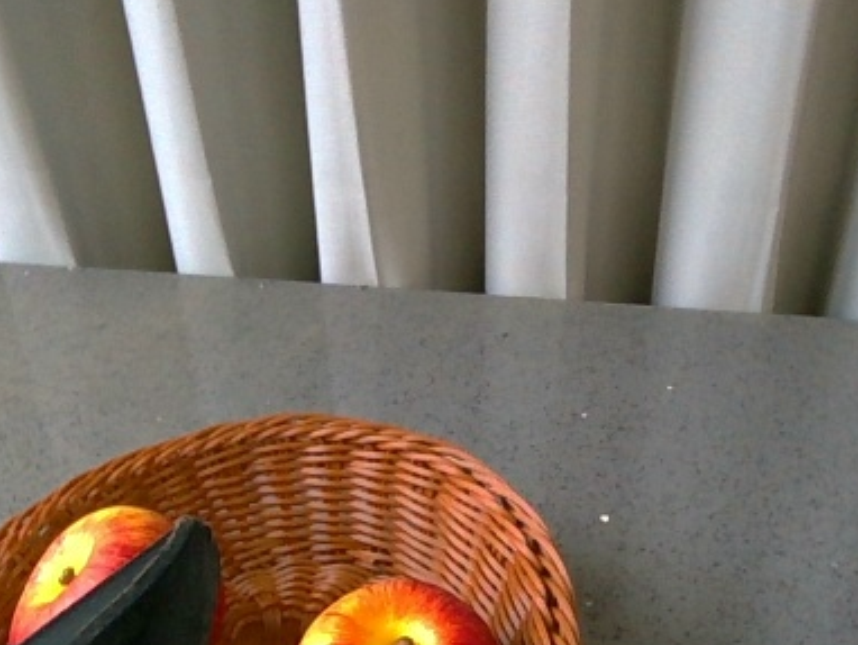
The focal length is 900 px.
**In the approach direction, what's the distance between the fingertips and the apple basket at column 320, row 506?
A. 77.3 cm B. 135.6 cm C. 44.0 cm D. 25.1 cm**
D

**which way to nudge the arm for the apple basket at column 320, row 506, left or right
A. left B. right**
A

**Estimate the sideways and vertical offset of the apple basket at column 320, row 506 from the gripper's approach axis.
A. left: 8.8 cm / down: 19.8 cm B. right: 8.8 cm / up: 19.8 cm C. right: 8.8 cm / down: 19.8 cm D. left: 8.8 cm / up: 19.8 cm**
A

